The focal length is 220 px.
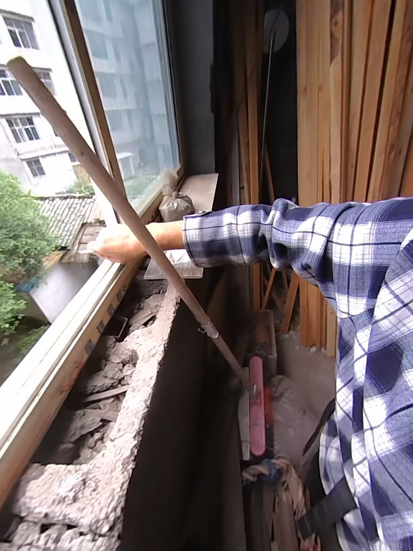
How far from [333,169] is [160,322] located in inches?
50.53

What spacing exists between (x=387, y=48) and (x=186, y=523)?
2.013m

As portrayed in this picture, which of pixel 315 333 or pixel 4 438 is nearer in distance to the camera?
pixel 4 438

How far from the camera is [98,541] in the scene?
0.633 feet

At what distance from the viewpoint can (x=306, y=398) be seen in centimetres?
106.5

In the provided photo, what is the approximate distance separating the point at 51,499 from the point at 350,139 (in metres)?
1.674

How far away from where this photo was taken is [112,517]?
0.200 m

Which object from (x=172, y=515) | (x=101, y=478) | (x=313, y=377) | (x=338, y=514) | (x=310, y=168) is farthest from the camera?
(x=313, y=377)

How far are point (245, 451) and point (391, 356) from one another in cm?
72.9

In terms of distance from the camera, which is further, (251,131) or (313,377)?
(313,377)

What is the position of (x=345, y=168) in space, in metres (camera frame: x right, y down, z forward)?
(0.736, -0.569, 1.180)

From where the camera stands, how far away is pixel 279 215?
0.331 meters

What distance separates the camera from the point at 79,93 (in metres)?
0.344

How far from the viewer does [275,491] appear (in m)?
0.743

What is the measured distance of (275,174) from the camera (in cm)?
178.3

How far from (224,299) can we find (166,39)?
1.214 meters

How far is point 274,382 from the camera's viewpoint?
1.017 m

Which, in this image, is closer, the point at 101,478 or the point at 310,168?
the point at 101,478

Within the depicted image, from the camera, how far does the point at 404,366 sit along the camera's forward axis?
17.9 centimetres

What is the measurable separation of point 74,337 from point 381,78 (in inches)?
69.56

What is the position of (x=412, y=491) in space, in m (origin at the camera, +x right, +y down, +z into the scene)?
(0.159, 0.167, 0.172)

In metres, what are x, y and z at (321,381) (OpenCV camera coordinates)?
(0.751, 0.695, 1.452)

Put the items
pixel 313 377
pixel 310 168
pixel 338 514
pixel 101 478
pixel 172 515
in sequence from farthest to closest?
pixel 313 377, pixel 310 168, pixel 172 515, pixel 338 514, pixel 101 478
